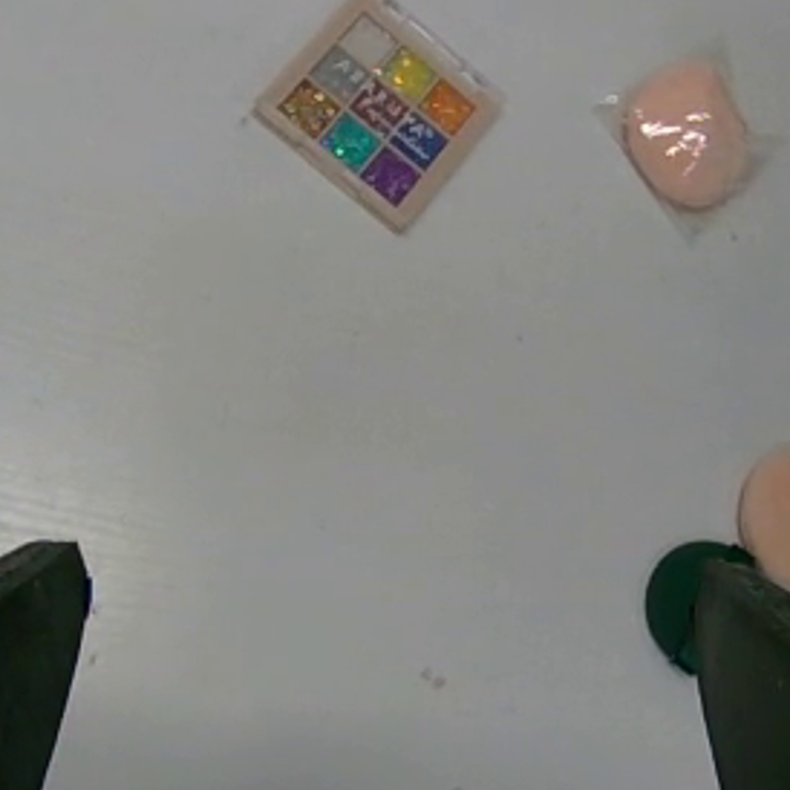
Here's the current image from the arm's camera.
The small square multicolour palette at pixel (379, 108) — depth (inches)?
It's about 16.8 inches away.

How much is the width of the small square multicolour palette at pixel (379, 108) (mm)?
72 millimetres

